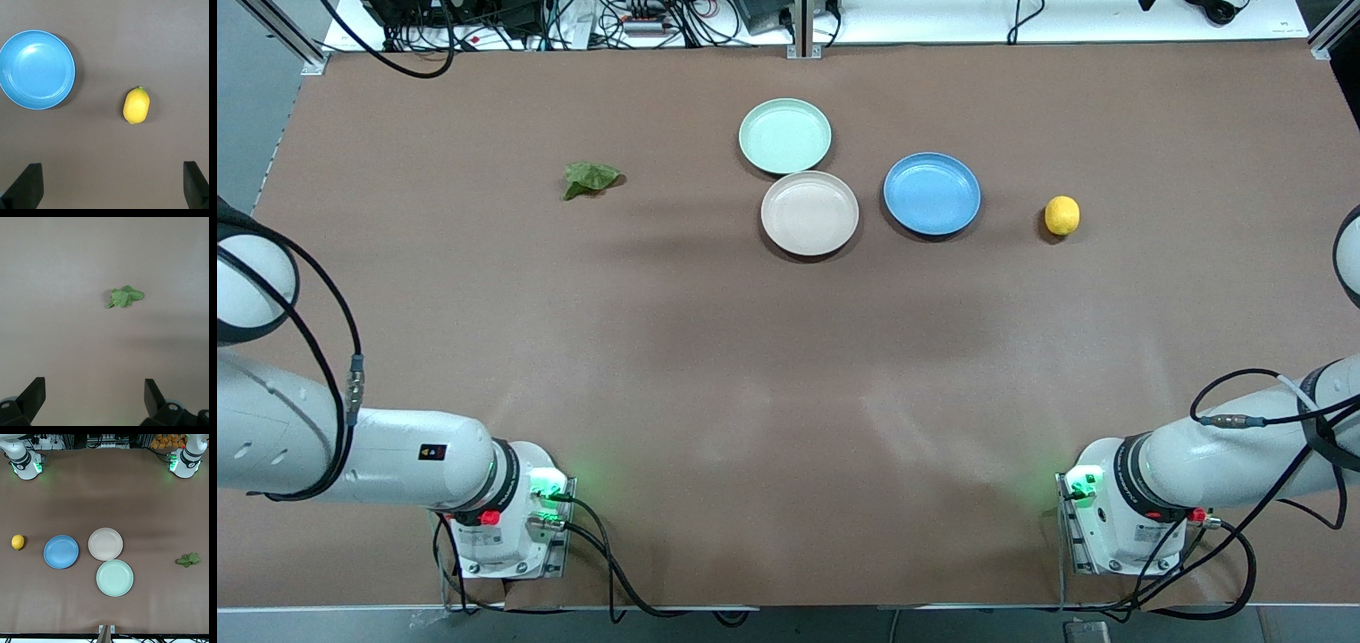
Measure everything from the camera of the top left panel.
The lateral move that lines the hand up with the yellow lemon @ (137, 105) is 3.2 centimeters right.
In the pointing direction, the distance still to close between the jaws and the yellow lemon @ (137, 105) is 38.7 centimeters.
